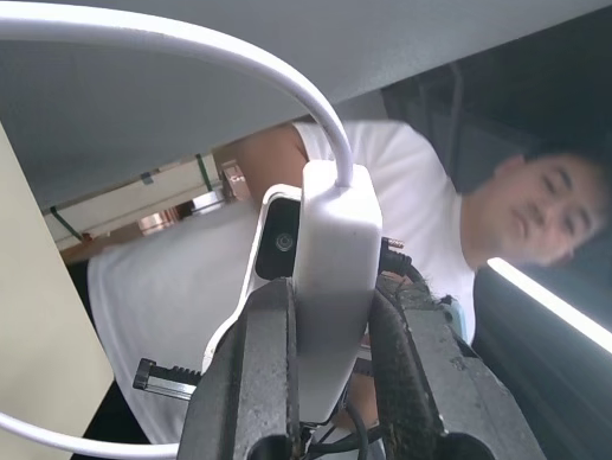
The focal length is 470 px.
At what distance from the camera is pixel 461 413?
62 millimetres

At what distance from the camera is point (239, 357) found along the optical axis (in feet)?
0.232

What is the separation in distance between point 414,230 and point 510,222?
0.514 ft

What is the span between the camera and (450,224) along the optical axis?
2.724 ft

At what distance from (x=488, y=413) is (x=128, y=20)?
76 millimetres

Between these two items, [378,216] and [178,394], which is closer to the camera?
[378,216]

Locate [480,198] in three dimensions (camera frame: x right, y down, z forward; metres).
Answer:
(0.303, -0.054, 0.825)

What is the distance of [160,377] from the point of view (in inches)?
7.45

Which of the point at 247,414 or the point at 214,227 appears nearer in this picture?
the point at 247,414

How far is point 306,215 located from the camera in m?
0.093

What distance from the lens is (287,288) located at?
8.8cm

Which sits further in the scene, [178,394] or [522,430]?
[178,394]

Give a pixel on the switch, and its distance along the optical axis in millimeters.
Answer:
(333, 272), 93 millimeters

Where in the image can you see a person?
[390, 217]

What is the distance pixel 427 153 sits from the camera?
83.5 cm

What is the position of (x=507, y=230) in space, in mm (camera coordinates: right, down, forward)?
(335, 1, 787)

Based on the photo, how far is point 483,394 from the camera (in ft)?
0.213

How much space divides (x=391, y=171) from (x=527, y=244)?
0.836 feet

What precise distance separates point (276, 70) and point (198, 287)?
68.1cm
